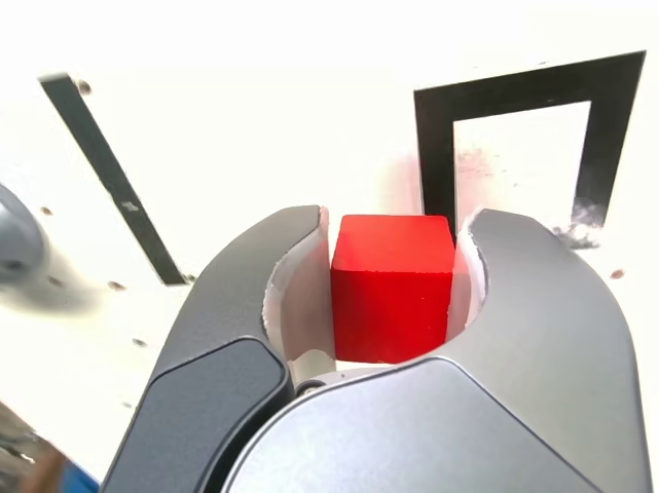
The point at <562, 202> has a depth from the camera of 22 cm.
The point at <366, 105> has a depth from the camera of 20 cm.
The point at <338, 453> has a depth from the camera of 5 cm.
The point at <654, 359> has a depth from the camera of 28 cm.
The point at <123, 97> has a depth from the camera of 21 cm.
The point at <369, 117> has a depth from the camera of 20 cm.
